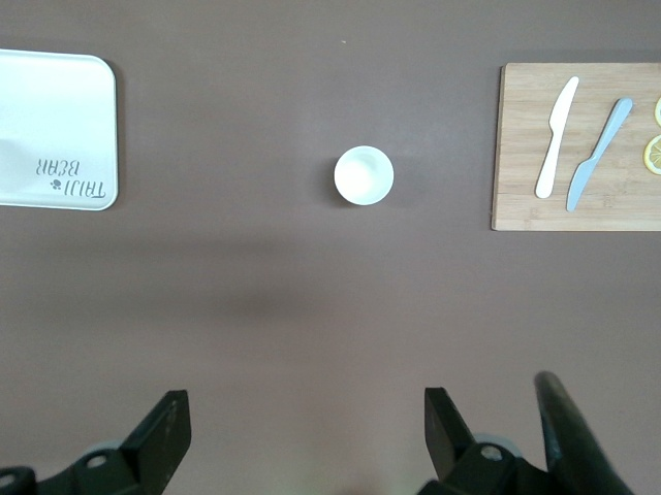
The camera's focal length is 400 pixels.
In this image, the depth of point (556, 372) is roughly 64.5 cm.
The straight-line distance between point (238, 144) and point (503, 84) is 39.4 cm.
Comparing how far point (40, 53) and point (145, 470) are from the camera, the nearer is point (145, 470).
Relative to the camera, point (602, 22) sits at a depth of 56.2 cm.
From the look of it, point (336, 109) is 58.4 cm from the camera.
Point (238, 144) is at a depth of 59.1 cm.
Point (503, 84) has a depth from the camera of 56.7 cm.
